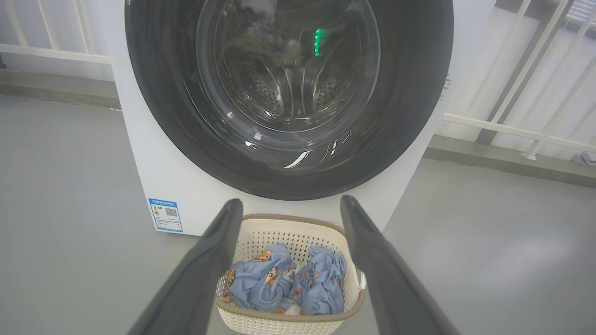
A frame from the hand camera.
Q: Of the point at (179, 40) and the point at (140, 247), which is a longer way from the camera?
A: point at (140, 247)
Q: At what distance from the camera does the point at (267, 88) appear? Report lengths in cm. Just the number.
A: 45.4
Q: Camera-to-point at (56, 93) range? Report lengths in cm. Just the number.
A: 116.9
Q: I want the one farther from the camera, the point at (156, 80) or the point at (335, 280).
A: point at (335, 280)
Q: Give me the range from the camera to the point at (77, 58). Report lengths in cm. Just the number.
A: 118.1
